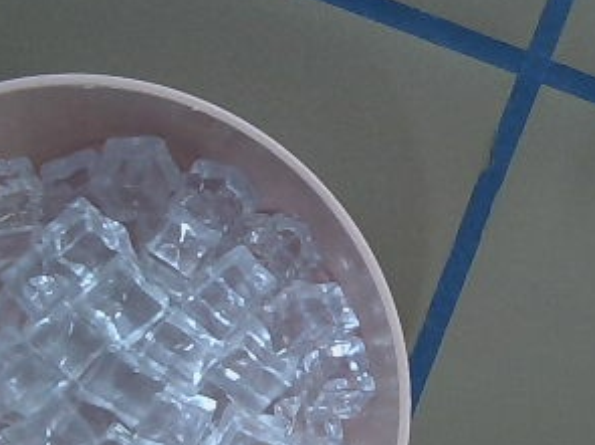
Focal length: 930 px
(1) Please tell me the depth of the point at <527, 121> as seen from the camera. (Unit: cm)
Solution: 37.6 centimeters
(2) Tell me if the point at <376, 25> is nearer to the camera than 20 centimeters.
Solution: no
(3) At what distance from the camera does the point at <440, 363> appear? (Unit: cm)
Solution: 37.8 centimeters
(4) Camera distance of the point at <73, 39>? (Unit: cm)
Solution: 38.1 centimeters
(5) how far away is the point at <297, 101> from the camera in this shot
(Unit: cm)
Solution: 37.9 centimeters
